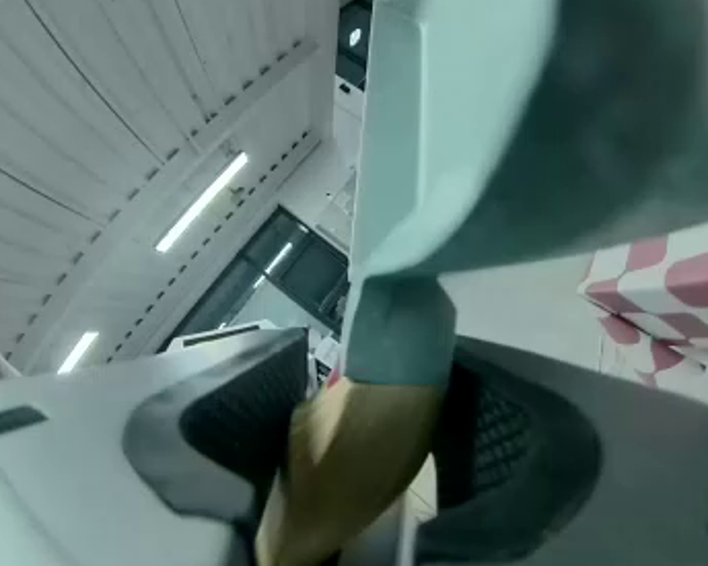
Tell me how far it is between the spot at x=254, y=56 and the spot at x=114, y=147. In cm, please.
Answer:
135.6 centimetres
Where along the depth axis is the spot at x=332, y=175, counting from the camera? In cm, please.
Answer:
419.9 centimetres
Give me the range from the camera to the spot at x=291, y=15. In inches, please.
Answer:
79.1 inches
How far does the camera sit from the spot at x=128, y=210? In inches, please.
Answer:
88.7 inches
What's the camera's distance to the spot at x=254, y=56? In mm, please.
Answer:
2112 millimetres
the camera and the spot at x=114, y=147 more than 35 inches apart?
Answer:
yes
